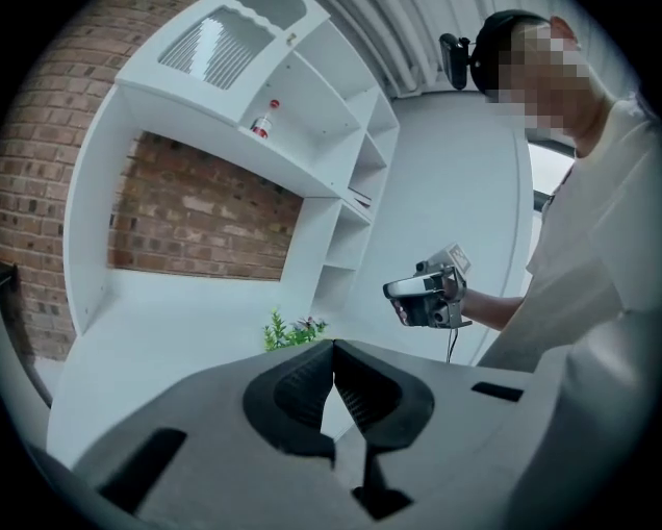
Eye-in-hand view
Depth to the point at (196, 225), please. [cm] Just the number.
47.2

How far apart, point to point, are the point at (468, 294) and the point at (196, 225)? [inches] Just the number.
33.0

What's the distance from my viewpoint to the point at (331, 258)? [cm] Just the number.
90.9

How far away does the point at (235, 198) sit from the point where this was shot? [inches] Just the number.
21.7

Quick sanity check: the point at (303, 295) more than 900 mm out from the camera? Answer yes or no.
no

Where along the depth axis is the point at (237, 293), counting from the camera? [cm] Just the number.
58.5

